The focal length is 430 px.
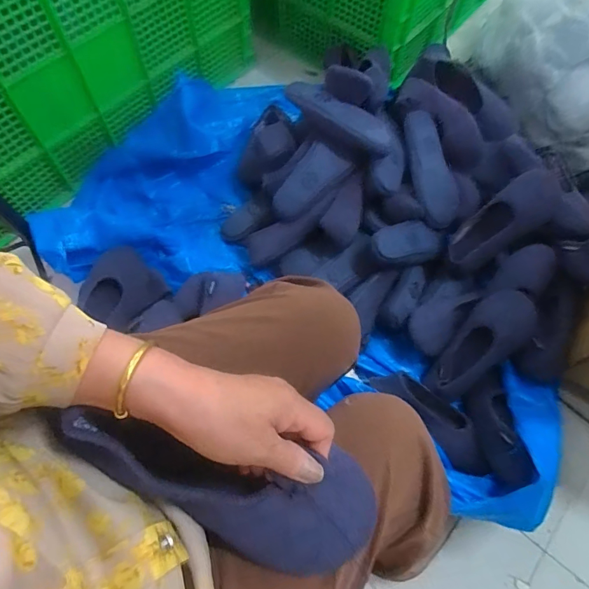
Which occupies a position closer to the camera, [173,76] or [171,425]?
[171,425]

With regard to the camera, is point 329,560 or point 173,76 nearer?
point 329,560

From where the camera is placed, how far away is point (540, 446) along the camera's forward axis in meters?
0.64

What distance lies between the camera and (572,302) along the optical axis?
783 mm

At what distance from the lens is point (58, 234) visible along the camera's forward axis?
81.2 centimetres

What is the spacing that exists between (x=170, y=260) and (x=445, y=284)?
23.13 inches

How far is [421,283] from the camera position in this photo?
90.3 cm

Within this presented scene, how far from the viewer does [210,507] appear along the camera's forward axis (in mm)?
301

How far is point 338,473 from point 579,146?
3.744 feet

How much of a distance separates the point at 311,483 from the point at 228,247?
73.2cm

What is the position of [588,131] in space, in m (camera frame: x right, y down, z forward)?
(0.726, -0.403, 1.057)

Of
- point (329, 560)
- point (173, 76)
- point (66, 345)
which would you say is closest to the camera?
point (66, 345)

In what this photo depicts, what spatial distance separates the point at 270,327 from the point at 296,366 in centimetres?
4.3

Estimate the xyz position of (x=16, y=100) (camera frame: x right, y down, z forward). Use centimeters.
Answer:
(-52.0, -36.4, 80.2)

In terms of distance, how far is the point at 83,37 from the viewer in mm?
837

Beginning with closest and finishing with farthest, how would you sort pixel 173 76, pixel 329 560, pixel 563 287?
pixel 329 560, pixel 563 287, pixel 173 76

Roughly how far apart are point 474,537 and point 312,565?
0.60 metres

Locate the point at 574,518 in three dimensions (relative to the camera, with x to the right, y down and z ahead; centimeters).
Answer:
(51.0, 40.7, 78.0)

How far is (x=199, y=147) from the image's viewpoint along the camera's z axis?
1000 millimetres

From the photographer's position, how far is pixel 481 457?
727mm

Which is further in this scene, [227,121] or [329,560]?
[227,121]

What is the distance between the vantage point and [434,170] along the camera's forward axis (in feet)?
2.89

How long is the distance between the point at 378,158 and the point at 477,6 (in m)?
0.95
